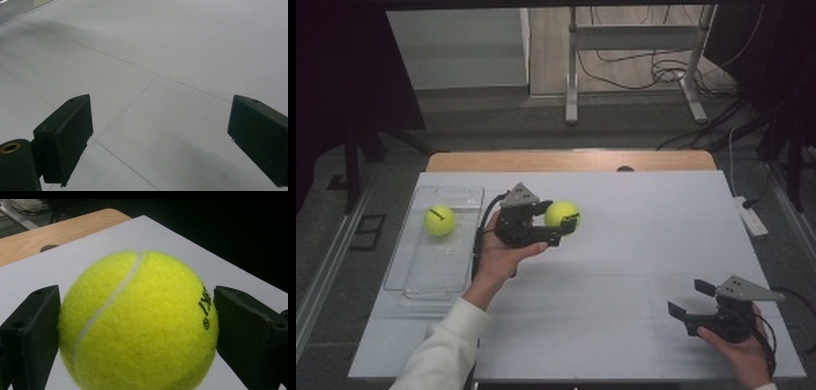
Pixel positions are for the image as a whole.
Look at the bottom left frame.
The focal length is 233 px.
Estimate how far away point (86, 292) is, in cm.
9.1
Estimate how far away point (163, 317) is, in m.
0.083
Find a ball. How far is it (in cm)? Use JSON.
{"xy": [138, 331], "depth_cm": 8.2}
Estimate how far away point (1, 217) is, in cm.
172.7
